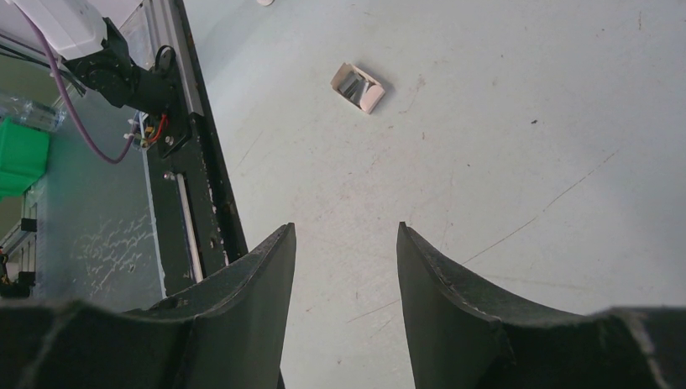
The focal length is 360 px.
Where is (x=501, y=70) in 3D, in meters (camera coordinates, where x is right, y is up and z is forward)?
(0.141, 0.109, 0.316)

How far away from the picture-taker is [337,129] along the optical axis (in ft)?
1.312

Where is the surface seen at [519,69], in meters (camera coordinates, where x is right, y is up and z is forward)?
(0.153, 0.108, 0.308)

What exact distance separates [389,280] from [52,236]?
72.5 cm

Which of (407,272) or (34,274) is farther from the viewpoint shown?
(34,274)

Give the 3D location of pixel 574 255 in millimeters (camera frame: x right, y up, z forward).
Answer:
(169, -45, 258)

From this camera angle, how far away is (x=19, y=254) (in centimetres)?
78.2

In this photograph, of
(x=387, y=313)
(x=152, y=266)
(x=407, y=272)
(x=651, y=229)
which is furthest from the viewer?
(x=152, y=266)

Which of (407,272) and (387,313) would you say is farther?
(387,313)

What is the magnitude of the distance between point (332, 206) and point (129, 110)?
49.9cm

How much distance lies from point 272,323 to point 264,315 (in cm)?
1.1

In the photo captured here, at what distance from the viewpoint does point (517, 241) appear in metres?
0.281

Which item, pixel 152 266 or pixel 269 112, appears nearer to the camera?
pixel 269 112

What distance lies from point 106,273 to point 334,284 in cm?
43.3

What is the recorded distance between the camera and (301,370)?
14.16 inches

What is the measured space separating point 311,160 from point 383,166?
0.093 meters

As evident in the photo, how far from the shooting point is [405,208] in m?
0.337

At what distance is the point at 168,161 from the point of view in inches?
21.88

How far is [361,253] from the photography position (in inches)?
13.85

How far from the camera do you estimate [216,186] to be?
50.1cm

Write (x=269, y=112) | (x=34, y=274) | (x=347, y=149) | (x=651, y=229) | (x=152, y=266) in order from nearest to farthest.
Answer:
1. (x=651, y=229)
2. (x=347, y=149)
3. (x=269, y=112)
4. (x=152, y=266)
5. (x=34, y=274)

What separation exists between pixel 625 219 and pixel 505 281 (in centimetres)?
9.2

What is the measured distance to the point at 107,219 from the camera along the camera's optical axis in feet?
2.023
